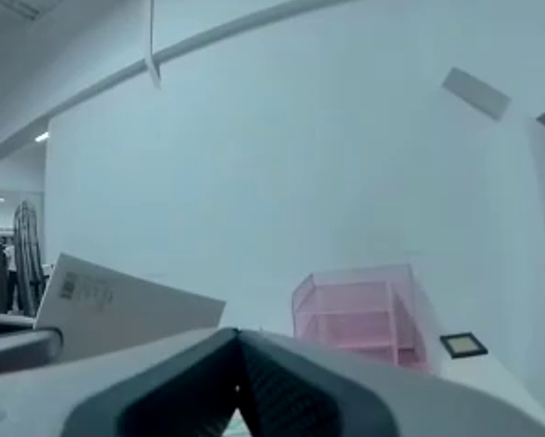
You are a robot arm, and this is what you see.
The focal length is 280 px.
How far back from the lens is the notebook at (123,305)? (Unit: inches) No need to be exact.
The notebook at (123,305) has a depth from the camera of 9 in.
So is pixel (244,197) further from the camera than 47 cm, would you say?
Yes.
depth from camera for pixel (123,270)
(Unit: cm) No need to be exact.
Pixel (123,270) appears at a camera distance of 122 cm.
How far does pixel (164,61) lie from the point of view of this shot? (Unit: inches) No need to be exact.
Pixel (164,61) is at a depth of 46 in.
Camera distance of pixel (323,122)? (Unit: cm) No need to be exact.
In camera coordinates, pixel (323,122) has a depth of 96 cm.
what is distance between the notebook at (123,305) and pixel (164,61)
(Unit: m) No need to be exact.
The actual distance between the notebook at (123,305) and pixel (164,61) is close to 1.33 m.
